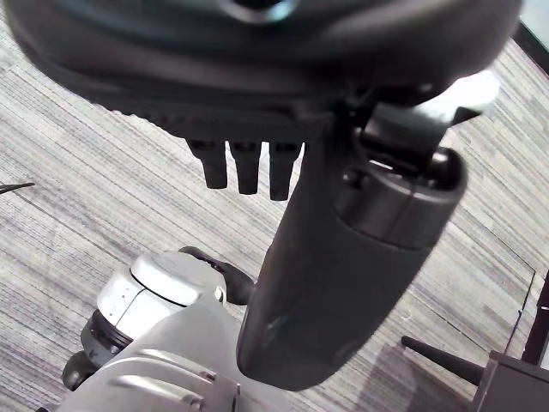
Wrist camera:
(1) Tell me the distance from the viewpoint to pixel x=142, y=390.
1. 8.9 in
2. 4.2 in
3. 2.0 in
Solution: 2
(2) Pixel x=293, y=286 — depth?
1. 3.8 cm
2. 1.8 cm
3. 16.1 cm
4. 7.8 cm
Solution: 4
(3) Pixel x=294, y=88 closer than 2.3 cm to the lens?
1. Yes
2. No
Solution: 2
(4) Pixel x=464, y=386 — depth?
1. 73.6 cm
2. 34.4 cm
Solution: 1
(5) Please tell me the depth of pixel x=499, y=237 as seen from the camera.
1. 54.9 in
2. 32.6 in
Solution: 2
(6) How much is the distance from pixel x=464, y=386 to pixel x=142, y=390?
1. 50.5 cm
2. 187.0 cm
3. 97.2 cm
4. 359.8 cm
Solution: 3
